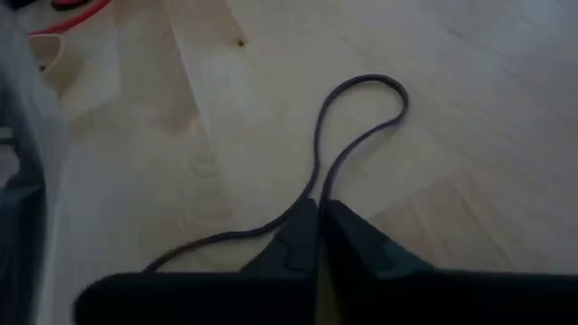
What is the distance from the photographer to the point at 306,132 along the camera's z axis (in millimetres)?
123

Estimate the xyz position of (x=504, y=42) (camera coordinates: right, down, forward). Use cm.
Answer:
(8.5, -4.9, 11.6)

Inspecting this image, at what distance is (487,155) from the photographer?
3.82 inches

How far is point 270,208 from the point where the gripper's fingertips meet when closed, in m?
0.02

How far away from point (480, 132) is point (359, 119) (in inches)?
1.66

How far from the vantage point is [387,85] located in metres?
0.12

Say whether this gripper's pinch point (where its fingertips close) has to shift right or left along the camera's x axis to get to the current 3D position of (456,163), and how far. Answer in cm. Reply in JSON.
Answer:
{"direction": "right", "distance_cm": 4.5}

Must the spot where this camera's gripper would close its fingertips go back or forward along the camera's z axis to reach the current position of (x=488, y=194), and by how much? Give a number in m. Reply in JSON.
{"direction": "back", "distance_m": 0.018}

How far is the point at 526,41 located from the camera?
114 mm

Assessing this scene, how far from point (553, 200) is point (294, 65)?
11.2cm

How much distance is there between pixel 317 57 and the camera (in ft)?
0.47

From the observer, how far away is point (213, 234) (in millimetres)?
111

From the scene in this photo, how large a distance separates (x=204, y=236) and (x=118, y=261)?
0.04 meters

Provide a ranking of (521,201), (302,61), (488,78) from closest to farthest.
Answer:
(521,201) → (488,78) → (302,61)

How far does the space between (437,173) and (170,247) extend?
101mm

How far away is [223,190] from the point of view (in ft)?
0.39

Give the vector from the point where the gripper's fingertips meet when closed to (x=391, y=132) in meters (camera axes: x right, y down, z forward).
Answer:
(0.027, -0.031, 0.002)

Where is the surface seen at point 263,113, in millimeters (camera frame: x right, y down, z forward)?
(-13, -23, 134)

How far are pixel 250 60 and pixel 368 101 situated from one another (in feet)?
0.22

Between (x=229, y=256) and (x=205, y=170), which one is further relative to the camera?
(x=205, y=170)

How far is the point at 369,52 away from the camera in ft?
0.44

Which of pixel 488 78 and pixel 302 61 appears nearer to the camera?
pixel 488 78

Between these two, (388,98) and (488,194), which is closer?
(488,194)

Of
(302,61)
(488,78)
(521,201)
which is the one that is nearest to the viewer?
(521,201)

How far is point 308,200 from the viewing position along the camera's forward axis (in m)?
0.10

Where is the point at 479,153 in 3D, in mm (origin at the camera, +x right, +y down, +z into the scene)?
(63, -3, 98)

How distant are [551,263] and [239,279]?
89mm
